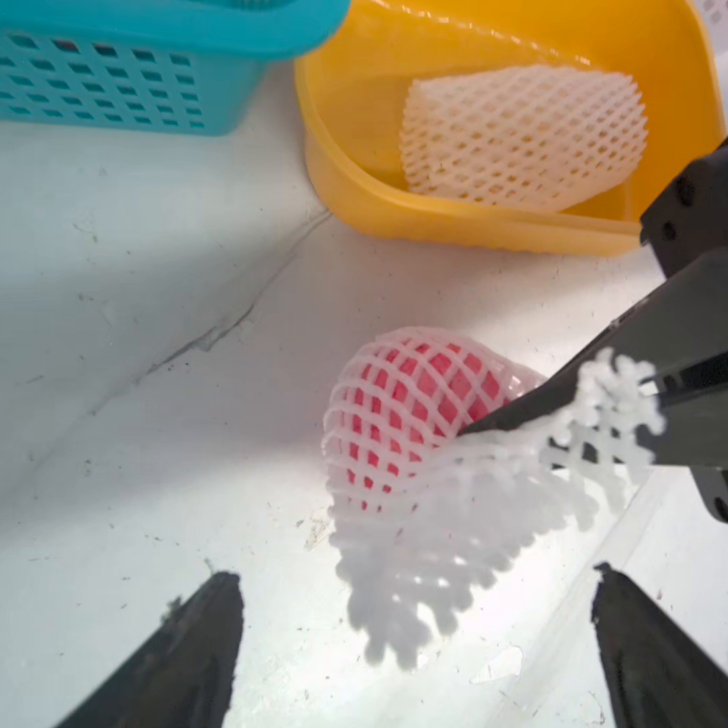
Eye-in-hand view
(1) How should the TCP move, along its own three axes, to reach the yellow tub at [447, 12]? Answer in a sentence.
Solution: The TCP reaches the yellow tub at [447, 12] after a tool-frame translation of 1.4 cm to the right, 13.5 cm up and 26.9 cm forward.
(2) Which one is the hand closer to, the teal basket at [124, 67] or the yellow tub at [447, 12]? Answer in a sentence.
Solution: If you compare the teal basket and the yellow tub, the one nearest the gripper jaws is the teal basket.
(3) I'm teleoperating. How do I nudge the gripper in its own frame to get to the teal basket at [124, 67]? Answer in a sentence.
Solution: The fingertips will meet the teal basket at [124, 67] after a gripper-frame move of 10.3 cm to the left, 9.9 cm up and 11.4 cm forward.
